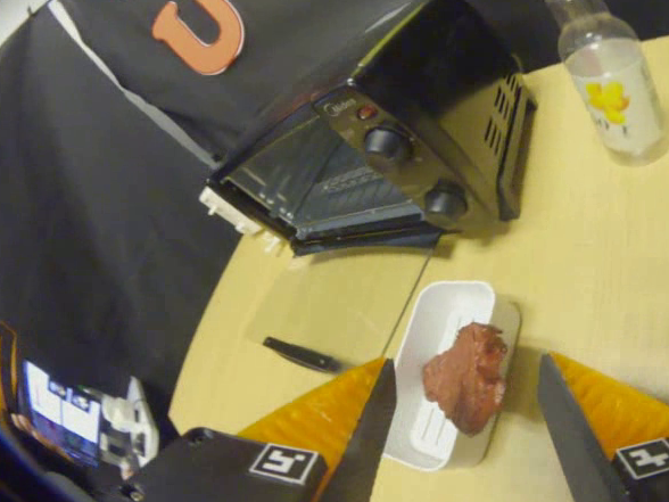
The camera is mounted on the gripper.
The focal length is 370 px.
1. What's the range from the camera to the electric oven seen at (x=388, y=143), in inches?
9.3 in.
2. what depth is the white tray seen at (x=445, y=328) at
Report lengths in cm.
27.9 cm.
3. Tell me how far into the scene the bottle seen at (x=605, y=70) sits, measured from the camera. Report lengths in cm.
16.2 cm.
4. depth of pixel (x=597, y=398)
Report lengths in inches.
3.5 in.
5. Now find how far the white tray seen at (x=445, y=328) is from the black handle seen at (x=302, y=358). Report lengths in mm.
150 mm.
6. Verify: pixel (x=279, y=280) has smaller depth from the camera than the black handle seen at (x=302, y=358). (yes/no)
No.
